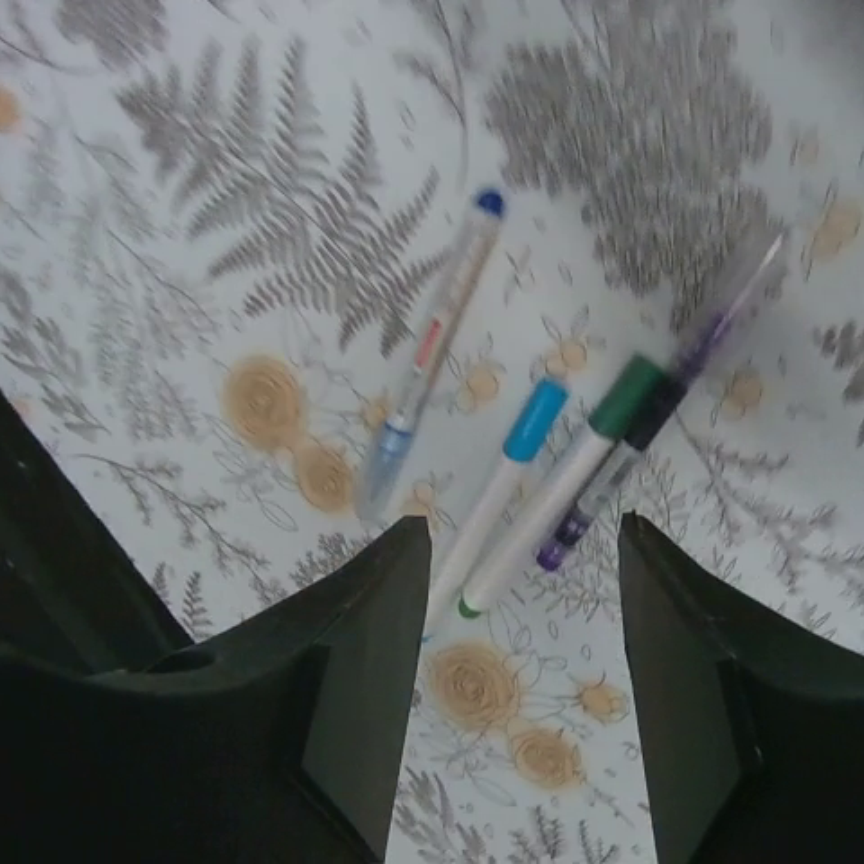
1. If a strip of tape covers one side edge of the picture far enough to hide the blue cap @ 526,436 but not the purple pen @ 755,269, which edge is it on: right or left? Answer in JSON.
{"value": "left"}
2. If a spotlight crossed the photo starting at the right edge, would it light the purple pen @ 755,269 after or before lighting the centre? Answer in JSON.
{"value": "before"}
